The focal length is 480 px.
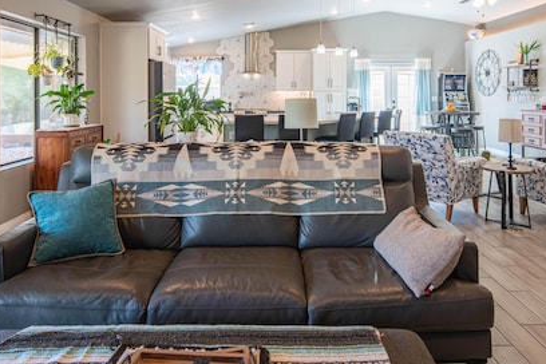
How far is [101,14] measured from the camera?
635 centimetres

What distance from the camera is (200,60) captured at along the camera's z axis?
1067 centimetres

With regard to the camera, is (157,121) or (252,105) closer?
(157,121)

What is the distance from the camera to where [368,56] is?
34.6 feet

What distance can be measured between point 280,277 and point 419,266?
60cm

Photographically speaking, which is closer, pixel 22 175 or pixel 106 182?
pixel 106 182

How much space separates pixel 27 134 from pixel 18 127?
21 centimetres

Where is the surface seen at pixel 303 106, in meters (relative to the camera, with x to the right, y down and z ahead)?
(0.25, -0.63, 3.89)

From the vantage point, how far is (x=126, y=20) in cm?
681

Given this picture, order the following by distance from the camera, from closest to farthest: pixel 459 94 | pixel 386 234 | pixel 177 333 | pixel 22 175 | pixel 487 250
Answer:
pixel 177 333, pixel 386 234, pixel 487 250, pixel 22 175, pixel 459 94

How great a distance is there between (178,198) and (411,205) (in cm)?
130

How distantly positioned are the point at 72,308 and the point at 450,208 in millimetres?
3819

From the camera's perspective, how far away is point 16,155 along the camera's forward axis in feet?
15.7

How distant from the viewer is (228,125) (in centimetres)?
646

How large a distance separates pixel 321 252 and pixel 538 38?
7466 millimetres

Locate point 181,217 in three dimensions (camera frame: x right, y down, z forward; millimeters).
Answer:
(-502, 190, 2665)

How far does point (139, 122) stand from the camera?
20.9 feet

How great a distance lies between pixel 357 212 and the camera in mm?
2617

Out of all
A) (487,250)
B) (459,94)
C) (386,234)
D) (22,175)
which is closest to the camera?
(386,234)

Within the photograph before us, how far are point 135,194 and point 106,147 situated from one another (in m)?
0.38

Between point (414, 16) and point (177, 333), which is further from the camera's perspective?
point (414, 16)

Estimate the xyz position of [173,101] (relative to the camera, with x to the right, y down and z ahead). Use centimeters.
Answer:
(-73, -60, 348)

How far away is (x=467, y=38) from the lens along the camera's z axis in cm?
1056
